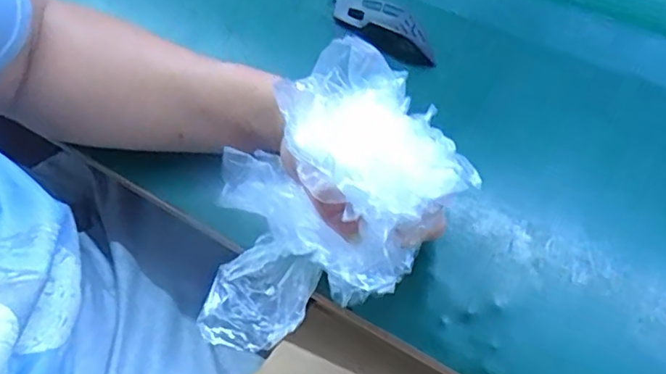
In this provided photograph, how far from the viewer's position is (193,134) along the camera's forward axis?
40.3 centimetres

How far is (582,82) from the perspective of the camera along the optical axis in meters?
0.414

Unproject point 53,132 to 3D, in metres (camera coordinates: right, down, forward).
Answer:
(-0.212, -0.042, 0.433)

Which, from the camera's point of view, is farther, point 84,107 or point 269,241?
point 84,107

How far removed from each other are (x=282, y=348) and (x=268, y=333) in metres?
0.092

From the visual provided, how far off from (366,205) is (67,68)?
10.34 inches

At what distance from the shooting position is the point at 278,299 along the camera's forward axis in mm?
347

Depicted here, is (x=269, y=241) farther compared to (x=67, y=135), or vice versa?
(x=67, y=135)

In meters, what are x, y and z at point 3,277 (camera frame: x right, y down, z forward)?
(-0.193, 0.053, 0.336)

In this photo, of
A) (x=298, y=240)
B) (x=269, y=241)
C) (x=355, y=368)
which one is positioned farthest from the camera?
(x=355, y=368)

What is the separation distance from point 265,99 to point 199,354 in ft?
0.733

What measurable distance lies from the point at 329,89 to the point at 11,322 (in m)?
0.211

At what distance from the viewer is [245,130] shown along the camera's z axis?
387mm

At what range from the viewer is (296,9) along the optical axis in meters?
0.492

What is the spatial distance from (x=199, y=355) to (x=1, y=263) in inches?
6.87

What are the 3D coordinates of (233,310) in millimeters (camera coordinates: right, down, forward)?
(-61, 75, 345)

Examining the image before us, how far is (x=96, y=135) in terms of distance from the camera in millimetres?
424

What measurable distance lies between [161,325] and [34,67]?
223 millimetres

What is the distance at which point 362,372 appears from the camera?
0.393 meters

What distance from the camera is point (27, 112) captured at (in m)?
0.430

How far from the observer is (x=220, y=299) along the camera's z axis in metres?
0.348

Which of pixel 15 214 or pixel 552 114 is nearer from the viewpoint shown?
pixel 15 214

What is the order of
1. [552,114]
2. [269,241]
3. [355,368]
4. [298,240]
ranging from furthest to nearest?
[552,114] > [355,368] > [269,241] > [298,240]
